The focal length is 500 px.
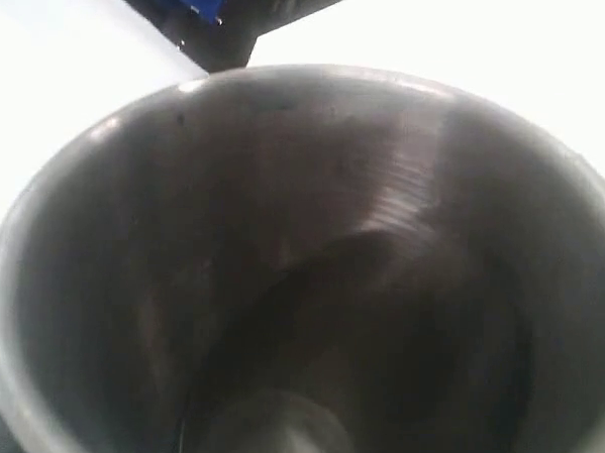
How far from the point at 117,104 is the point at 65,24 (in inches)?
3.89

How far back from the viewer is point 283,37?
2.226 feet

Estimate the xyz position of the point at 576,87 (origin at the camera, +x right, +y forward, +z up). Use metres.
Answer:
(0.198, 0.359, 0.101)

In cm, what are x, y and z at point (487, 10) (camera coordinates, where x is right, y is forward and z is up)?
(17.0, 45.2, 19.9)

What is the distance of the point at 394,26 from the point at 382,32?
0.015 meters

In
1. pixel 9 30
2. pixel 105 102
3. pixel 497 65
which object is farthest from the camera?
pixel 105 102

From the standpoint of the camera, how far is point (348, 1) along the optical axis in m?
0.612

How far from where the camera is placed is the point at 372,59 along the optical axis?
0.529 m

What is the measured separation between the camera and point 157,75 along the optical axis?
0.627m

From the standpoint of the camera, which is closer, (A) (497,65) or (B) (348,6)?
(A) (497,65)

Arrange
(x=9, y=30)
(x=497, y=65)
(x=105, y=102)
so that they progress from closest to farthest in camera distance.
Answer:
1. (x=497, y=65)
2. (x=9, y=30)
3. (x=105, y=102)

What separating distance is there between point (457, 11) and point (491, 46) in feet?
0.240

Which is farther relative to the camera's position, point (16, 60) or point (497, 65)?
point (16, 60)

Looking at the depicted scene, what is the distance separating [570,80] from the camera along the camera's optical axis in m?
0.365

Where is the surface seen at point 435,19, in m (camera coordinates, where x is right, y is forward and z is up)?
(0.134, 0.492, 0.208)

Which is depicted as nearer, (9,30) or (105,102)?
(9,30)

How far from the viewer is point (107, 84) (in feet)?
1.901

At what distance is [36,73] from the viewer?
0.523 metres

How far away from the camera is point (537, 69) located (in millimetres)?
387

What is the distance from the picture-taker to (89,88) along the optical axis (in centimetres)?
56.4

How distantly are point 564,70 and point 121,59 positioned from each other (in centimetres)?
47.7

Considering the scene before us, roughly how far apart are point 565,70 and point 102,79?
1.571ft

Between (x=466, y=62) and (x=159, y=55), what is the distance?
0.388m
